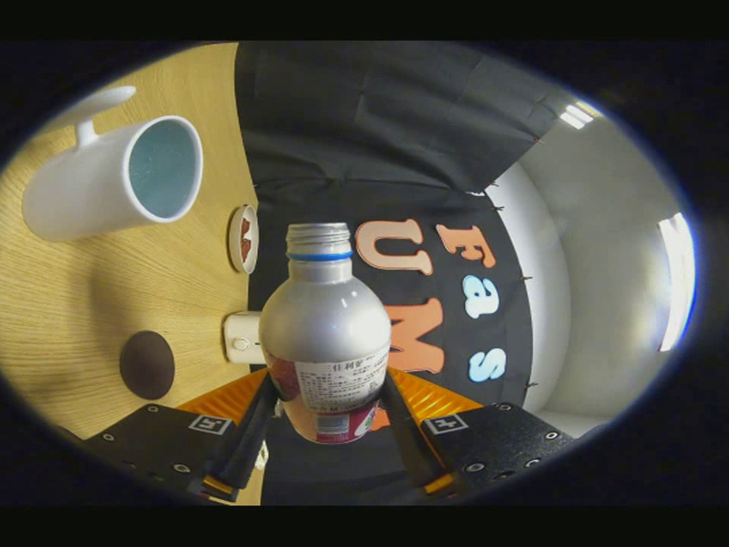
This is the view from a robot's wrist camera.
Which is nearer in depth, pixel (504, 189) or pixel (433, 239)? pixel (433, 239)
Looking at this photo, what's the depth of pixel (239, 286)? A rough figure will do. 67 centimetres
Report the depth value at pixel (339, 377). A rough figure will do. 10 centimetres
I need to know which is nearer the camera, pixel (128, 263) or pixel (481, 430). pixel (481, 430)
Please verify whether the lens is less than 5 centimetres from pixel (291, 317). no
